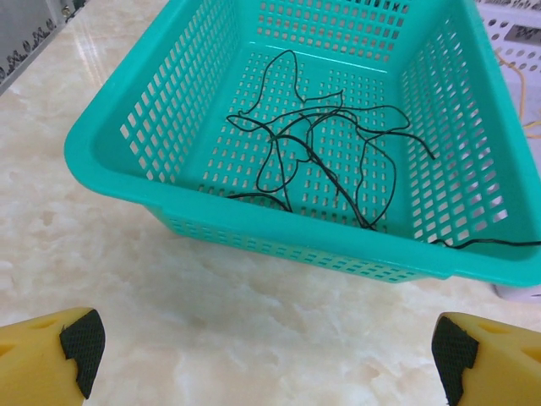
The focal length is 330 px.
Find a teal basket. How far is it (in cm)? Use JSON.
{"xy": [153, 144], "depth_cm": 23.3}
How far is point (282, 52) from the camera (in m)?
0.406
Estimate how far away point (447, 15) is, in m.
0.336
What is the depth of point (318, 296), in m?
0.249
